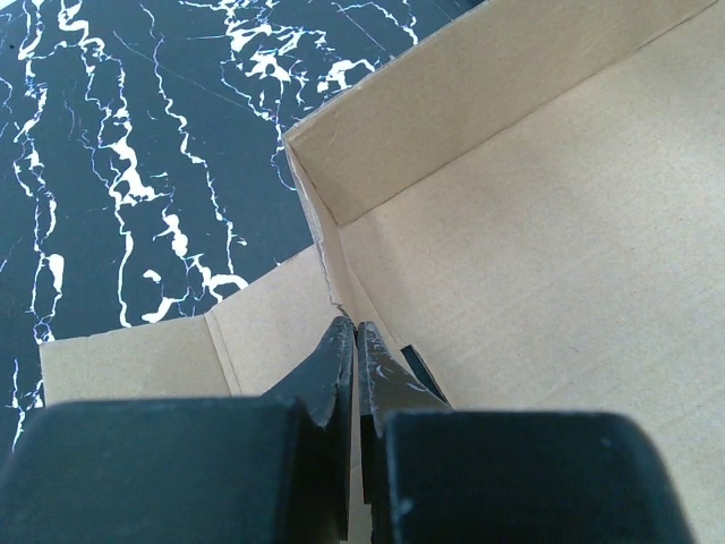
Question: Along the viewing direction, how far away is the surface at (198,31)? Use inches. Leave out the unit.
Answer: 11.4

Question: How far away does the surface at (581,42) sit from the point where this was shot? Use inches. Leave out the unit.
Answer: 6.4

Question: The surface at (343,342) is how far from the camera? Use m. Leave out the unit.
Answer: 0.120

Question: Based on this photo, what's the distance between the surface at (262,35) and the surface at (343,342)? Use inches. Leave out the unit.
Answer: 9.0

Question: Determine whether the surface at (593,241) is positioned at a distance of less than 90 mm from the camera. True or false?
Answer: False.

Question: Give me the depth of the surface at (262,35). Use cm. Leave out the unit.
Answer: 26.8

